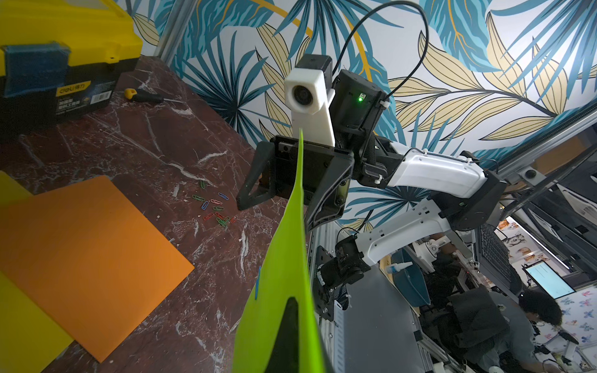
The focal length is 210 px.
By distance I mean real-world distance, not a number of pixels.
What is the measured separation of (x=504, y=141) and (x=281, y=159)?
2.546 feet

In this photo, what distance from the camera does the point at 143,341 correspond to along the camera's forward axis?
10.70 inches

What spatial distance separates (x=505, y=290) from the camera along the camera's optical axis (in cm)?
73.2

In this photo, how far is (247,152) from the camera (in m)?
0.715

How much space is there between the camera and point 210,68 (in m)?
0.696

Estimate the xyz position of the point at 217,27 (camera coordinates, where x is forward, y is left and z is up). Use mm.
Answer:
(640, 247, 456)

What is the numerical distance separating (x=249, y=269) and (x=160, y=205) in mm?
210

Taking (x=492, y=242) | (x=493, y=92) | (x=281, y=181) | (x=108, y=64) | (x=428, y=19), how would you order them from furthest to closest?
1. (x=492, y=242)
2. (x=493, y=92)
3. (x=428, y=19)
4. (x=108, y=64)
5. (x=281, y=181)

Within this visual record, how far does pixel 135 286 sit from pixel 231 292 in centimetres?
15.3

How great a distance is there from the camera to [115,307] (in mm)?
271

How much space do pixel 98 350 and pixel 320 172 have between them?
31.9cm

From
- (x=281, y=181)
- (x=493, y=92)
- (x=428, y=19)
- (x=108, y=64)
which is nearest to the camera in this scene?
(x=281, y=181)

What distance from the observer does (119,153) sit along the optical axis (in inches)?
15.42

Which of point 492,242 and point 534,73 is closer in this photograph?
point 534,73

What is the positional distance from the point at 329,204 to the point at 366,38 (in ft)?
1.860

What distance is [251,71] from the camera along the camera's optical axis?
67.9 centimetres

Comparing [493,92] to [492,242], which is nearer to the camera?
[493,92]

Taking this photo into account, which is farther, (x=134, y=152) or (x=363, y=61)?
(x=363, y=61)

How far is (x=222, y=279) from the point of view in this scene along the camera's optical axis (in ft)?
1.291

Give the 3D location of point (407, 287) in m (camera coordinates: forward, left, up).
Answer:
(0.870, -0.450, -0.392)

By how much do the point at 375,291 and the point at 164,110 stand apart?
854 millimetres

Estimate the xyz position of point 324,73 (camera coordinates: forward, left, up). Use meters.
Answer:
(0.185, -0.023, 0.094)

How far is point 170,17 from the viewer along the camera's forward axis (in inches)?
24.38
